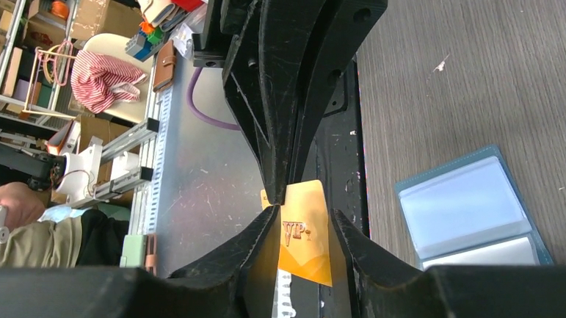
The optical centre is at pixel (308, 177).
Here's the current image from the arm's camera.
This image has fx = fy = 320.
**Question:** camera frame is x right, y down, z forward. where is the orange-yellow card, in m?
**Answer:** [-0.002, 0.038, 0.170]

